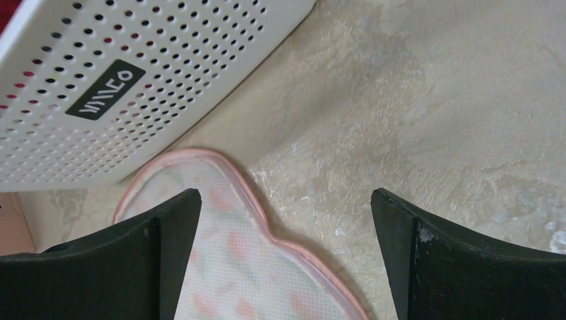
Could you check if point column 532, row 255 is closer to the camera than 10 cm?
Yes
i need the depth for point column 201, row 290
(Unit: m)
0.269 m
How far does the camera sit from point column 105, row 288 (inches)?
2.9 in
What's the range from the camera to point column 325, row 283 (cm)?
20.7 cm
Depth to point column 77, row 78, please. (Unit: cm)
16.7 cm
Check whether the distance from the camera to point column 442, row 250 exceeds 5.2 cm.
Yes
